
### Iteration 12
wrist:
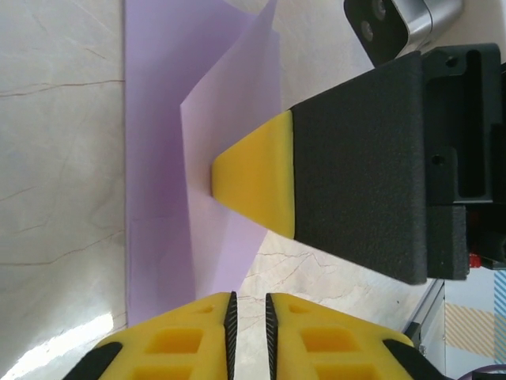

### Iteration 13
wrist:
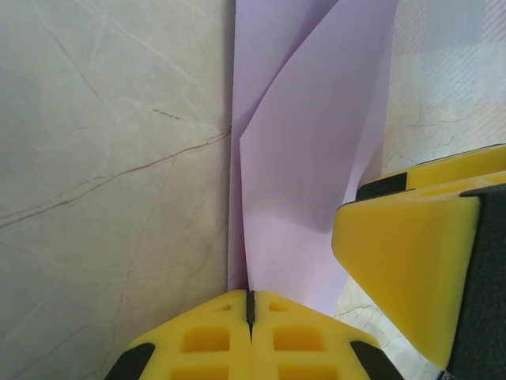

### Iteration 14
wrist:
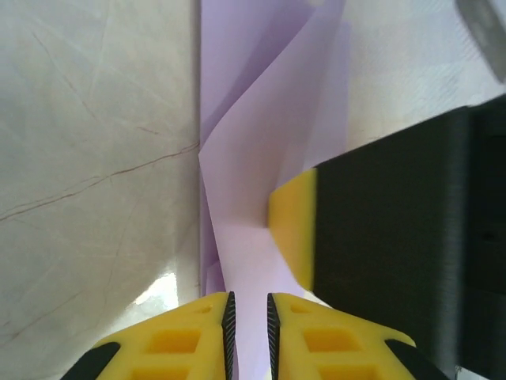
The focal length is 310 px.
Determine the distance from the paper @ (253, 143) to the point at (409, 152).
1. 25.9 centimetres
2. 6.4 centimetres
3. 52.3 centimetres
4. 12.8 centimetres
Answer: 2
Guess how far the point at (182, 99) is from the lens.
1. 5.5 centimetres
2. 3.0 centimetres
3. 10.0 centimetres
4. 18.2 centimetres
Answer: 3
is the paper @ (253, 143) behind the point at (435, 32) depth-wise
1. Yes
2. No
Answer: 2
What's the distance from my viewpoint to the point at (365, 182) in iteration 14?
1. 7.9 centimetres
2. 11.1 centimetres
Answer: 1
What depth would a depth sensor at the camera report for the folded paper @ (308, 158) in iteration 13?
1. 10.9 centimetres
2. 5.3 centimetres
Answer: 1
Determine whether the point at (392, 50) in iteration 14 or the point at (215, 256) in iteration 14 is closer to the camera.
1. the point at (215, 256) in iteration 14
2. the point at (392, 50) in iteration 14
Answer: 1
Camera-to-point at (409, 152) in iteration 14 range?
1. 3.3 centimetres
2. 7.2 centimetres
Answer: 2
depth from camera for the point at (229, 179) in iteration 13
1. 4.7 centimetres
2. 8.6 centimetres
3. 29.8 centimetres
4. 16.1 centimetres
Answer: 2
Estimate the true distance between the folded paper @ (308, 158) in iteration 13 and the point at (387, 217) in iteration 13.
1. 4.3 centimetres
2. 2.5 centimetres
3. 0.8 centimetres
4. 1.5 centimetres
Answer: 1
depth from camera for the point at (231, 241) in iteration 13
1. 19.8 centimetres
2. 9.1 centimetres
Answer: 2
